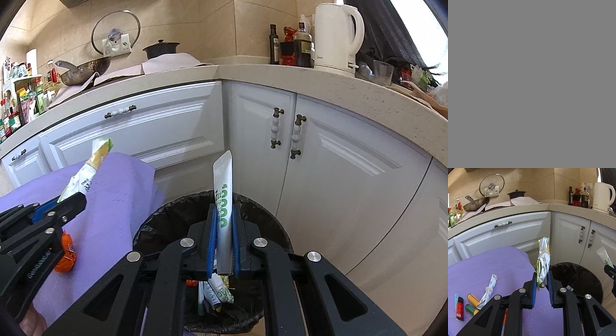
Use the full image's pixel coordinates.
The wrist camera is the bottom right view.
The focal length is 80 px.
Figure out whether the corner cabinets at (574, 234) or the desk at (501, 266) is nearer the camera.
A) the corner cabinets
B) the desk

B

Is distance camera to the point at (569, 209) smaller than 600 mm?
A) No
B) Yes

B

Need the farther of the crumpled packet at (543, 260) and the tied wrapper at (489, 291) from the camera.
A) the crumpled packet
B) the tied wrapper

B

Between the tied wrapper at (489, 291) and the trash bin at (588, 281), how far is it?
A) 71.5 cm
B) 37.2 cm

B

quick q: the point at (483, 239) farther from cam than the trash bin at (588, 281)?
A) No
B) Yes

B

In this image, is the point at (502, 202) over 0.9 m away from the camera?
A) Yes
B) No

B

